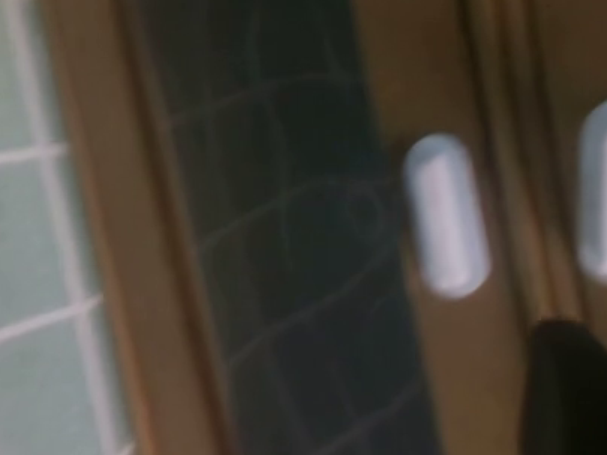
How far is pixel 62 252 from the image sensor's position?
282 millimetres

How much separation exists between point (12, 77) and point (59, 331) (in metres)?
0.080

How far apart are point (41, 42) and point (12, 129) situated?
1.34 inches

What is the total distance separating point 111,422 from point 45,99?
0.345ft

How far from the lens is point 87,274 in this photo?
0.290 meters

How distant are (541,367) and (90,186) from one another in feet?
0.715

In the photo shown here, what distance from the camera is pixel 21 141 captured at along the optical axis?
10.86 inches

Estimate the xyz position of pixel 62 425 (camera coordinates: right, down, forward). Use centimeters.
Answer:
(-7.2, 5.9, 27.0)

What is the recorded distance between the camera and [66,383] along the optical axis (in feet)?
0.902

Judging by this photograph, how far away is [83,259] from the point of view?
11.38 inches

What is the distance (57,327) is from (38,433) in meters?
0.032

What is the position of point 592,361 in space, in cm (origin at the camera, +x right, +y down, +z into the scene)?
(2.9, 1.3, 9.2)

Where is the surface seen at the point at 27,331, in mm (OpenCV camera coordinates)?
(-81, 31, 266)

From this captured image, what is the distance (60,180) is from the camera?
28.6cm

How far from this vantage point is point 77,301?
0.284 m

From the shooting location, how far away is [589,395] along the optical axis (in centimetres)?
7.9

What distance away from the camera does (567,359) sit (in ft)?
0.299
